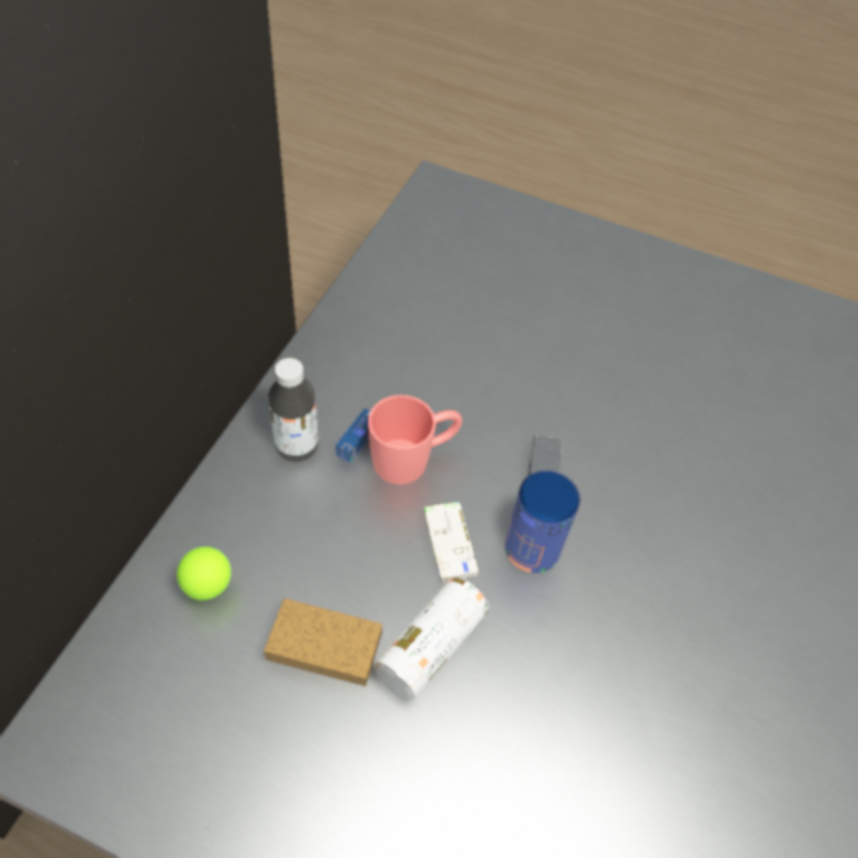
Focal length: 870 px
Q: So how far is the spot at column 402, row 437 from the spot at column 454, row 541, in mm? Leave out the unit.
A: 162
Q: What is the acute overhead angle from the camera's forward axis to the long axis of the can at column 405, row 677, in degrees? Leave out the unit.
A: 34
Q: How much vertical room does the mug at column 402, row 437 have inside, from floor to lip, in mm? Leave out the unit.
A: 80
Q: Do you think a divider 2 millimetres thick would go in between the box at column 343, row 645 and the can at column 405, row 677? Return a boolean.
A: True
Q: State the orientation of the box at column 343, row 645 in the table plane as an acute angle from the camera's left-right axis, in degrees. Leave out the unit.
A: 14
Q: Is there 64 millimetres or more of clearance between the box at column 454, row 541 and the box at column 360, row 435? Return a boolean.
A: True
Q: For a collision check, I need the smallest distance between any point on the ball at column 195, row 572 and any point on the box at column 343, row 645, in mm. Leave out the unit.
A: 63
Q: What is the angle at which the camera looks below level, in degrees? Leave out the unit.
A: 54
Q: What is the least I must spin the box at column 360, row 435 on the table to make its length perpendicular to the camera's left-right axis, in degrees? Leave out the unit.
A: 24
